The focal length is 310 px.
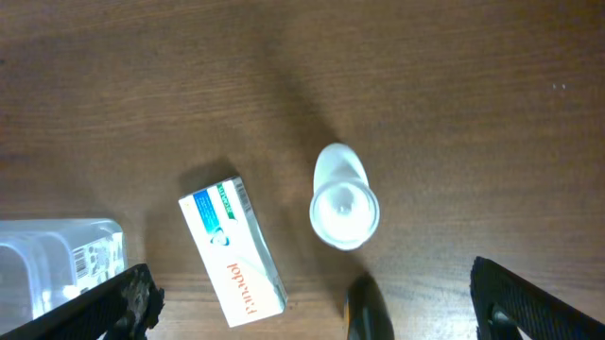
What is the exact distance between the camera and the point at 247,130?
10.93 inches

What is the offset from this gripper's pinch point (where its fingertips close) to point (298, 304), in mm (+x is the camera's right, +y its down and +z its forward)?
(-1, 91, 188)

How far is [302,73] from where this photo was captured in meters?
0.269

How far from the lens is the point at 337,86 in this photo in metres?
0.266

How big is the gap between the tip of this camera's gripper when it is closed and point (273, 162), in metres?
0.188

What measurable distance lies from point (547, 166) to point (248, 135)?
0.254 m

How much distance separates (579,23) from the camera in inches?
9.52

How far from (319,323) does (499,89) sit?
0.257 m

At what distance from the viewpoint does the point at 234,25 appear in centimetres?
27.3

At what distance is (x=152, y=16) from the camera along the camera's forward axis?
282 mm

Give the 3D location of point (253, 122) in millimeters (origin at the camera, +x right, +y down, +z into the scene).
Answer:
(-41, -42, 276)

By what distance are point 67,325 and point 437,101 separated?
0.886ft

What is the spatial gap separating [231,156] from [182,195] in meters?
0.060

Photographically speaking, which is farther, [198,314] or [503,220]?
[198,314]

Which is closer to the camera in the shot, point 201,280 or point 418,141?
point 418,141

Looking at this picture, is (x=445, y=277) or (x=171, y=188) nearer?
(x=445, y=277)

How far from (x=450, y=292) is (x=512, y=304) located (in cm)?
22.5

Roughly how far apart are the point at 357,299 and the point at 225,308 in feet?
0.376

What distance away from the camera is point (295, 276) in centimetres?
28.1

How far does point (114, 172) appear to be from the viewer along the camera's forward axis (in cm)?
29.6

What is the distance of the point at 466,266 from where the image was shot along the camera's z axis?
263mm

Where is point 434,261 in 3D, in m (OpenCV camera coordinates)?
(0.117, 0.080, 0.266)

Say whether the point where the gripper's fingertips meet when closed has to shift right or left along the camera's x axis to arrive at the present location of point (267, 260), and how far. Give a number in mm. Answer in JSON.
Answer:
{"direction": "left", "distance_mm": 28}

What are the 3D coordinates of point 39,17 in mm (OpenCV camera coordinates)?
(-253, -147, 295)

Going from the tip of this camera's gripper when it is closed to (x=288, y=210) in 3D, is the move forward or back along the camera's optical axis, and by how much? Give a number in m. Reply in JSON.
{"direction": "forward", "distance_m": 0.183}
